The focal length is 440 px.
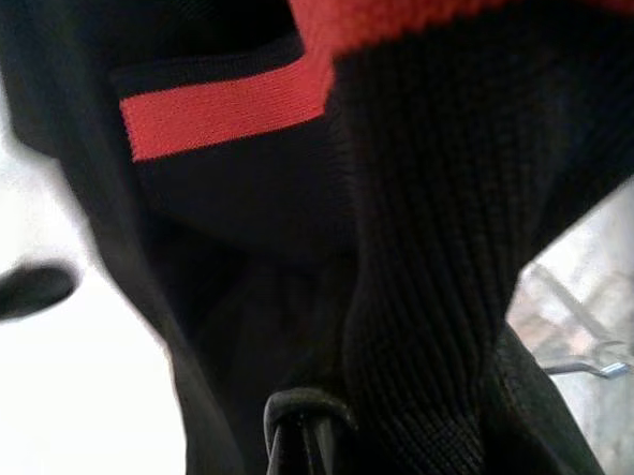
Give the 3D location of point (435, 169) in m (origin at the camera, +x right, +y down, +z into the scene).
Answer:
(0.015, -0.009, 0.055)

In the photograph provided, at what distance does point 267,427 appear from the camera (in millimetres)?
62

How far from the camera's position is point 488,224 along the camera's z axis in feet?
0.185

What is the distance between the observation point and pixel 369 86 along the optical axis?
5.6 cm

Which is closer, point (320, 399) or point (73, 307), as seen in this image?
point (320, 399)

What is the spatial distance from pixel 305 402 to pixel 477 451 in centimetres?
2.3

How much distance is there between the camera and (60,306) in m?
0.657

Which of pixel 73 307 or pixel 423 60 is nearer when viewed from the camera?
pixel 423 60

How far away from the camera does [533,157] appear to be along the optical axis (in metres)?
0.054

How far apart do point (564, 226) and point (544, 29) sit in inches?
1.08

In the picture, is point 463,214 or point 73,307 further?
point 73,307

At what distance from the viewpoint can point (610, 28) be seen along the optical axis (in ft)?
0.170

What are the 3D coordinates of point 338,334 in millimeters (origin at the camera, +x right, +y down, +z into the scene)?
(3, 14, 64)

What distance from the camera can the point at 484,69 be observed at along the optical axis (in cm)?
5.0

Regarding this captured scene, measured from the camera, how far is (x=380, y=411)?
55mm

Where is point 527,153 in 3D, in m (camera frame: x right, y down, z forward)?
(0.026, -0.010, 0.053)

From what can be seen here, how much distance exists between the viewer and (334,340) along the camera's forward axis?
64 millimetres

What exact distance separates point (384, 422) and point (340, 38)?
2.01 inches

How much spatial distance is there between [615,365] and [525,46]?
31.04 inches

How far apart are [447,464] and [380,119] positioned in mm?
45
